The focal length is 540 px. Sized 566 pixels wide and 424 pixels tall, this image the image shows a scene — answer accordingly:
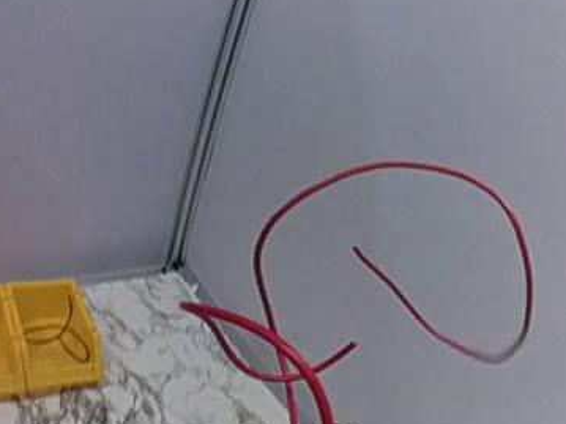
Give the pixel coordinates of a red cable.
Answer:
(319,393)

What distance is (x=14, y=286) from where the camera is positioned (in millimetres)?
790

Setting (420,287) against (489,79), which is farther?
(420,287)

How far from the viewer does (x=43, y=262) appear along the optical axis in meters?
0.97

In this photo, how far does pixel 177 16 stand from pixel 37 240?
0.47 meters

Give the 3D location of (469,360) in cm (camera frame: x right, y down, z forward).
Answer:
(22.6, 18.5, 62.7)

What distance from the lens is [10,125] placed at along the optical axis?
2.599 feet

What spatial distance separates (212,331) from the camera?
95.4 cm

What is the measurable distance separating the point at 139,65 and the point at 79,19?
0.14 metres

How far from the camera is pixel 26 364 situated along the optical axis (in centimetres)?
69.3

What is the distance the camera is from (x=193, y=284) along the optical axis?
1.08 m

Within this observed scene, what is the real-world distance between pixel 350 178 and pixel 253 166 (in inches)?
8.98

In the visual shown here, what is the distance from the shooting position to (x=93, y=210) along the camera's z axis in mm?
979

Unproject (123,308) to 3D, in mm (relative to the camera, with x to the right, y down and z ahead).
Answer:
(-288, 175, 947)

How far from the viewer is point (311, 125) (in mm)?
816

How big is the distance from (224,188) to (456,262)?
0.50m

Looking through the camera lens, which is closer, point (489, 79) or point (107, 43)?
point (489, 79)

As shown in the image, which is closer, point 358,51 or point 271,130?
point 358,51
